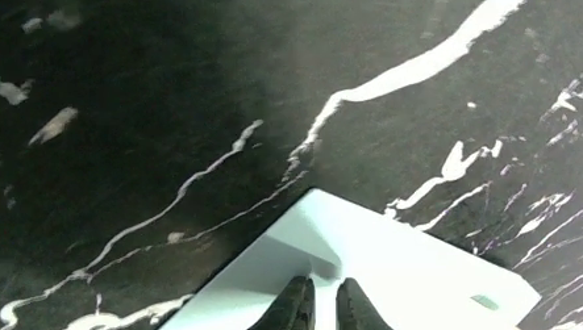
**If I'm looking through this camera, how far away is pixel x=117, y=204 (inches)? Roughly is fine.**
Looks like 4 inches.

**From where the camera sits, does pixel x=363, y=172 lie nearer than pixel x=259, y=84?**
nope

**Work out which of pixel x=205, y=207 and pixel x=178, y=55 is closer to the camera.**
It looks like pixel x=178, y=55 is nearer.

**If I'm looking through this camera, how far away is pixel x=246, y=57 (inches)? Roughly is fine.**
3 inches.

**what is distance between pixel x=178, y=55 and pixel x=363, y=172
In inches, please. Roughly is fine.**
My estimate is 2 inches.

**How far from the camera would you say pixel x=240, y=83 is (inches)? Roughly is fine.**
Close to 4 inches.

